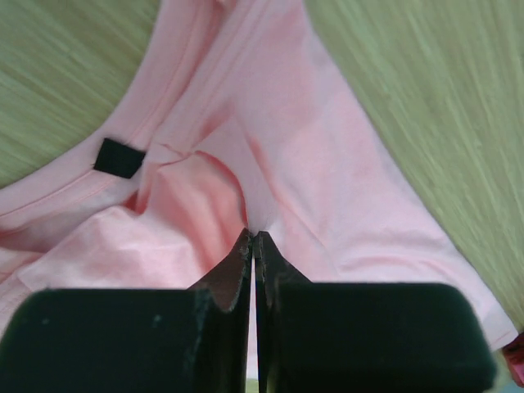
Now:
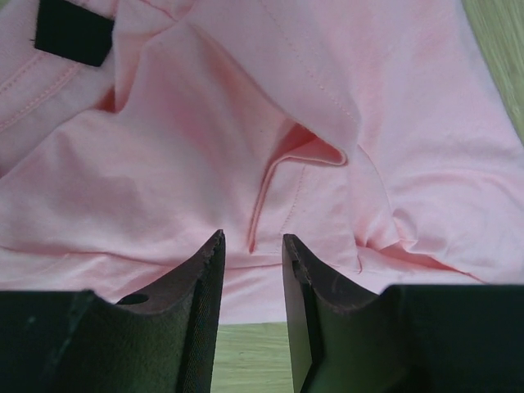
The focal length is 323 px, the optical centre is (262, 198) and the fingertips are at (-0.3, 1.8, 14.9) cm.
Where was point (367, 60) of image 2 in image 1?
[317, 177]
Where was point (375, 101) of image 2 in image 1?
[324, 204]
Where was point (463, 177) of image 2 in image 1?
[400, 259]
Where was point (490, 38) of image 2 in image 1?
[409, 163]
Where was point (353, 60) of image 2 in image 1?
[307, 177]
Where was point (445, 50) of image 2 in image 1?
[375, 172]
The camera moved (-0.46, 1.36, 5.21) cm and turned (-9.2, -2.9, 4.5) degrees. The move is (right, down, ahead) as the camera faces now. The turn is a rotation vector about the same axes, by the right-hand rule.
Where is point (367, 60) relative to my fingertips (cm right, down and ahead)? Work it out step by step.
Match in image 1: (317, 177)
Lens distortion: small
Without the rotation = (317, 177) rotated by (9.2, 2.9, -4.5) degrees = (332, 118)
Shift in y = 118 - 60 = 58 px
Pixels from centre = 118 - 198 = -80 px
Depth = (focal length · move down - pixels from centre · move ahead) / shift = (323 · 1.36 - (-80) · 5.21) / 58 = (439.28 - (-416.8)) / 58 = 856.08 / 58 = 14.8 cm
Right of the camera = (x - centre x) · depth / focal length = (367 - 262) · 14.8 / 323 = 4.8 cm
Down from the camera = (y - centre y) · depth / focal length = (60 - 198) · 14.8 / 323 = -6.3 cm
Offset = (right, down, depth) - fingertips = (4.8, -6.3, 14.8) - (-0.3, 1.8, 14.9) = (5.1, -8.1, -0.1) cm
Between the fingers? no
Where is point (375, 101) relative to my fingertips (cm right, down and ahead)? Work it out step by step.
Match in image 1: (324, 204)
Lens distortion: small
Without the rotation = (324, 204) rotated by (9.2, 2.9, -4.5) degrees = (340, 146)
Shift in y = 146 - 101 = 45 px
Pixels from centre = 146 - 198 = -52 px
Depth = (focal length · move down - pixels from centre · move ahead) / shift = (323 · 1.36 - (-52) · 5.21) / 45 = (439.28 - (-270.92)) / 45 = 710.2 / 45 = 15.8 cm
Right of the camera = (x - centre x) · depth / focal length = (375 - 262) · 15.8 / 323 = 5.5 cm
Down from the camera = (y - centre y) · depth / focal length = (101 - 198) · 15.8 / 323 = -4.7 cm
Offset = (right, down, depth) - fingertips = (5.5, -4.7, 15.8) - (-0.3, 1.8, 14.9) = (5.8, -6.5, 0.9) cm
Between the fingers? no
